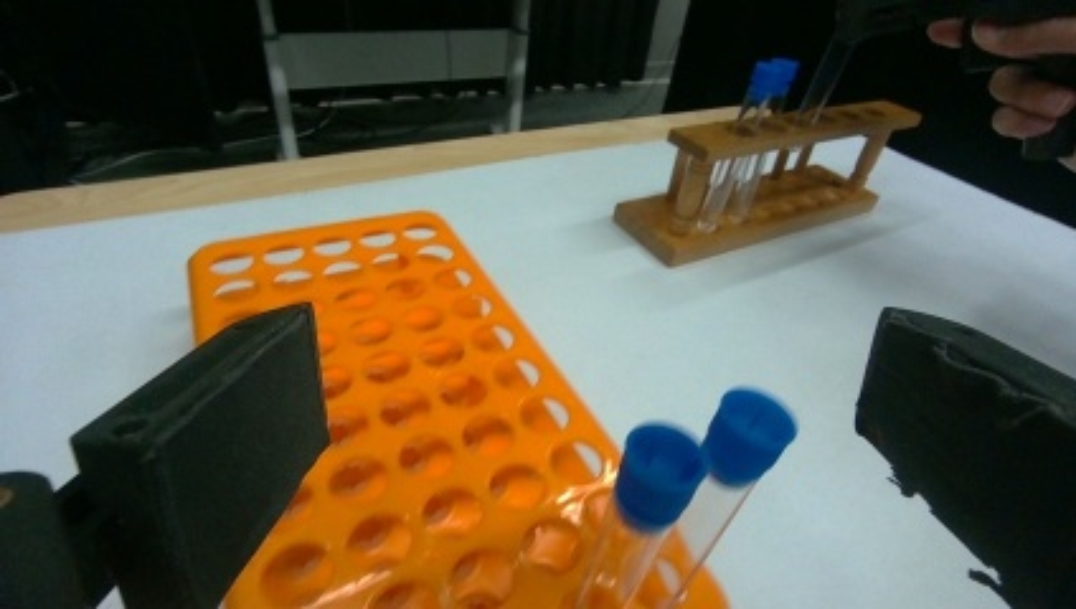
**Give me a length estimate for the blue cap located at (752, 425). Reply in plain English.**
2.2 cm.

**Width of the blue cap located at (752, 425) please. Reply in plain English.**
Just about 1.5 cm.

**Estimate how far the orange rack located at (442, 513) lies from the blue-capped test tube located at (663, 463) in the physical scene. Reply in plain English.**
~9.4 cm

